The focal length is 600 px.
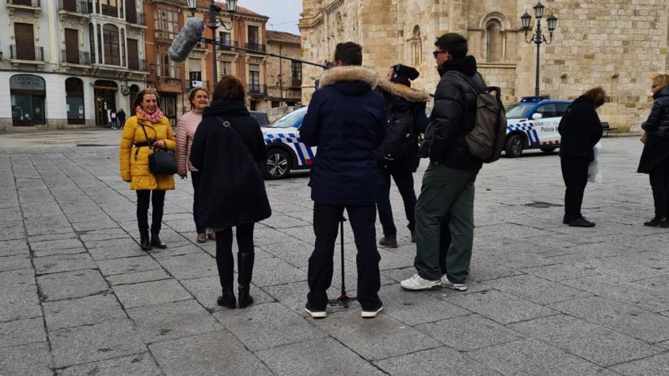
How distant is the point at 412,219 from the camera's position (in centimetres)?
635

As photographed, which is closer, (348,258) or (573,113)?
(348,258)

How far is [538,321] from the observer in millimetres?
3871

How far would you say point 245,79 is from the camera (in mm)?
60656

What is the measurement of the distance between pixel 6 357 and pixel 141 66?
49299mm

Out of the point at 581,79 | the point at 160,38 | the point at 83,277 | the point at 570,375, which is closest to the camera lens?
the point at 570,375

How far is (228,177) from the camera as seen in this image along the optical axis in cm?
414

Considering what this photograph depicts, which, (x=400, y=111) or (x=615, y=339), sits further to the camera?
(x=400, y=111)

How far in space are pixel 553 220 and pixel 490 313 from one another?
12.5 ft

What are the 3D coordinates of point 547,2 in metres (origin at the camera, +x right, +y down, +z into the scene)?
(9.47, -8.25, 26.66)

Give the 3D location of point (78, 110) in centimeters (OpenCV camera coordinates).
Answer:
(-1896, -574, 4434)

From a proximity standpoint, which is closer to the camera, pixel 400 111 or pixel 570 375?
pixel 570 375

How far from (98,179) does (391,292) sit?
9.13 m

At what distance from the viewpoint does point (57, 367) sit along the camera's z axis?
10.7 ft

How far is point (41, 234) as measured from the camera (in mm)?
6867

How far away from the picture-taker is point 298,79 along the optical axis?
213 feet

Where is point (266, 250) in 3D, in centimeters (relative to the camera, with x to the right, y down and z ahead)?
(-68, 63, 599)

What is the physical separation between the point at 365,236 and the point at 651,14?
2919cm

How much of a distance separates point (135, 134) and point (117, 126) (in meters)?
41.6

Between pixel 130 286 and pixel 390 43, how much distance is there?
28064mm

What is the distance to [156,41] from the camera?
2067 inches

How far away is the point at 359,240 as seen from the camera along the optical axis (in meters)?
4.00

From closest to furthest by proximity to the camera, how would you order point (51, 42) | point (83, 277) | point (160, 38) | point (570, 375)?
point (570, 375) < point (83, 277) < point (51, 42) < point (160, 38)
